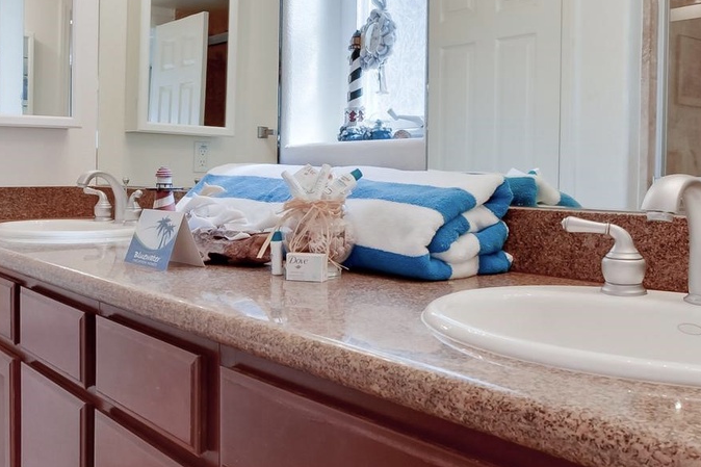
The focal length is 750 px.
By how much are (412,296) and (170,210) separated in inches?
20.8

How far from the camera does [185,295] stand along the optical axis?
3.30 feet

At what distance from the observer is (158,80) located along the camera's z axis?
2266mm

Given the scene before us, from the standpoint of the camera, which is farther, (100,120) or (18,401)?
(100,120)

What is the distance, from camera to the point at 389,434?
2.32 ft

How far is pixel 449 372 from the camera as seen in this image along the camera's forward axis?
63 cm

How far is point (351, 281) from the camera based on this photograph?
3.88ft

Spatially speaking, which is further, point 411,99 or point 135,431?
point 411,99

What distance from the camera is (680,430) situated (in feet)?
1.64

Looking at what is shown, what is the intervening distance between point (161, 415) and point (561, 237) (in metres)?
0.68

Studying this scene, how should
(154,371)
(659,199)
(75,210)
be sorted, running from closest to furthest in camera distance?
(659,199) → (154,371) → (75,210)

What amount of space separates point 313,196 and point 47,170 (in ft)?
5.11

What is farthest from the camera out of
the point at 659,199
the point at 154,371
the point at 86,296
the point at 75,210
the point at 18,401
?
the point at 75,210

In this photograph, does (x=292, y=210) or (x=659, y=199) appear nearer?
(x=659, y=199)

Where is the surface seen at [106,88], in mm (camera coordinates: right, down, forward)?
(-838, -498, 2503)

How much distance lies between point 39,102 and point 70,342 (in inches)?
53.6

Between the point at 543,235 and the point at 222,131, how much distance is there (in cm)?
107

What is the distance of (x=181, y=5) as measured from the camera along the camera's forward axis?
2.17 metres

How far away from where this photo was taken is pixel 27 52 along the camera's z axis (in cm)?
235

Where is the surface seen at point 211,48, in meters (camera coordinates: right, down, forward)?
(-0.39, -0.52, 2.06)

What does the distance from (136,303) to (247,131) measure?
0.99 metres

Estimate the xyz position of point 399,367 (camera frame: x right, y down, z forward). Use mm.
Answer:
(41, 115, 662)

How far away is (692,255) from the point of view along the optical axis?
3.01ft
